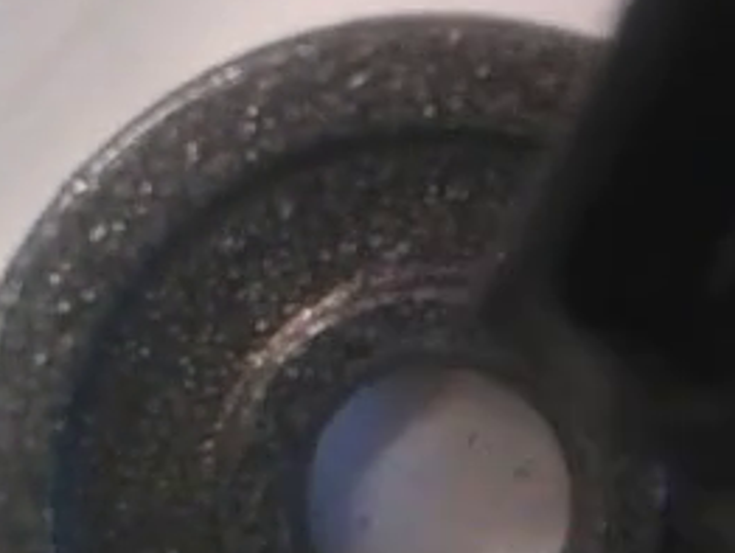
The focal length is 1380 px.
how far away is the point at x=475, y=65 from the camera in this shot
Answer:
I'd estimate 11.7 cm.
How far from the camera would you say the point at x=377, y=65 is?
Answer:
About 11.7 cm.
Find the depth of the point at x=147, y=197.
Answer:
Depth: 11.7 cm.
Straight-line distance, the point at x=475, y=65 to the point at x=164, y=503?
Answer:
~4.5 cm
